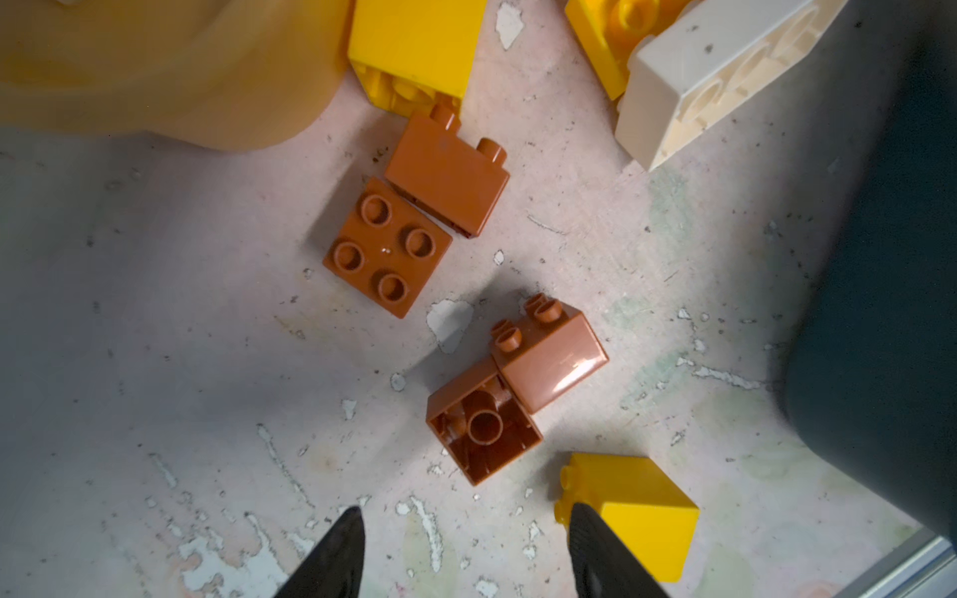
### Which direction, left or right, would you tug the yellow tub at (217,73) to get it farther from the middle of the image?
Left

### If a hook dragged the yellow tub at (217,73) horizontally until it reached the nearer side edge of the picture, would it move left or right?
Left

